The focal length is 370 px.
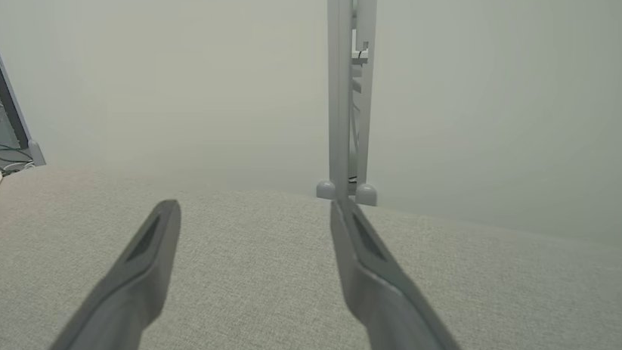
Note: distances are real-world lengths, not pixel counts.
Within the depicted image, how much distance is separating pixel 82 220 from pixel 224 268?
210 millimetres

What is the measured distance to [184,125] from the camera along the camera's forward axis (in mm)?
827

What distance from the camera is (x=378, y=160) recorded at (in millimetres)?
719

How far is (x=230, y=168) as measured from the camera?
2.744 feet

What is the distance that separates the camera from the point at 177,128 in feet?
2.741

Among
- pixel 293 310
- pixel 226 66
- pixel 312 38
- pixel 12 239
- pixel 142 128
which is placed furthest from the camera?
pixel 142 128

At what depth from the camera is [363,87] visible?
2.177ft

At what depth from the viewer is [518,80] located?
580 mm

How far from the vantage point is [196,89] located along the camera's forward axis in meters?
0.769

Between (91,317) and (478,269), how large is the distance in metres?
0.336

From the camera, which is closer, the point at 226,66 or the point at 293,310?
the point at 293,310

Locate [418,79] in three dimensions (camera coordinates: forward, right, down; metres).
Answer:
(0.628, 0.168, -0.152)

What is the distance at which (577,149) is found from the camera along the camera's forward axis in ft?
1.947

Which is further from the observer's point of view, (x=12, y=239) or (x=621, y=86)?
(x=621, y=86)

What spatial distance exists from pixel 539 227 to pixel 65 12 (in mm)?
1064

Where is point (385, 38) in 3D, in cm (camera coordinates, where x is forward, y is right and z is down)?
(61.6, 11.6, -21.7)

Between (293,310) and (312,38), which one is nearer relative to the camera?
(293,310)

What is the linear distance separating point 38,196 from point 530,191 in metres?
0.743

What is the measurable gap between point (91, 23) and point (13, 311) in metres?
0.733

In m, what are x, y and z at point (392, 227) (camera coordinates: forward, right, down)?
(0.404, 0.083, 0.055)

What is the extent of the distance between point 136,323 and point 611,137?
67.6cm

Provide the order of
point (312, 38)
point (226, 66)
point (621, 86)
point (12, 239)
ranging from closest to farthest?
point (12, 239), point (621, 86), point (312, 38), point (226, 66)

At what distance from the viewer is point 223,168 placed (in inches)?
33.19
